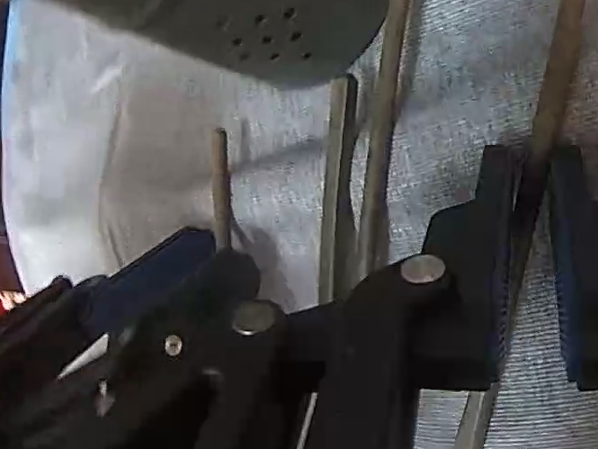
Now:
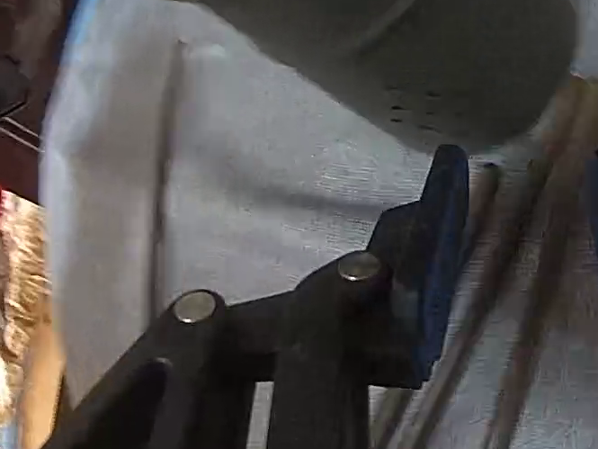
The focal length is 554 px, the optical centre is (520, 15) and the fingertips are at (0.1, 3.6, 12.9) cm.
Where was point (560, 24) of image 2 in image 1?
out of view
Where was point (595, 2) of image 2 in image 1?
out of view
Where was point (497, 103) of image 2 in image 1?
[329, 13]
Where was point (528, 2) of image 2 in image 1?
out of view
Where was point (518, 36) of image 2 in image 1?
out of view
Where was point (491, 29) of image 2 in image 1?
out of view
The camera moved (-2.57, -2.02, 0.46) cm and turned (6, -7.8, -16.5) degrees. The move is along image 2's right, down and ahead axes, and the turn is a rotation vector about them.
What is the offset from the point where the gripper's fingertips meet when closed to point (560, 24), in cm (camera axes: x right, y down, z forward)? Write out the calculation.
Same point in image 1: out of view, so can't triangulate
Depth ≈ 16.5 cm
Right of the camera = (x − centre x) × depth / focal length = (560 − 520) × 16.5 / 554 = 1.2 cm
Down from the camera = (y − centre y) × depth / focal length = (24 − 15) × 16.5 / 554 = 0.3 cm
Offset = (right, down, depth) − fingertips = (1.2, 0.3, 16.5) − (0.1, 3.6, 12.9) = (1.1, -3.3, 3.6) cm
Between the fingers? no
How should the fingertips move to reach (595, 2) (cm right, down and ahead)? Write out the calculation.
Same point in image 1: out of view, so can't triangulate
Depth ≈ 18.1 cm
Right of the camera = (x − centre x) × depth / focal length = (595 − 520) × 18.1 / 554 = 2.5 cm
Down from the camera = (y − centre y) × depth / focal length = (2 − 15) × 18.1 / 554 = -0.4 cm
Offset = (right, down, depth) − fingertips = (2.5, -0.4, 18.1) − (0.1, 3.6, 12.9) = (2.4, -4.0, 5.2) cm
Between the fingers? no
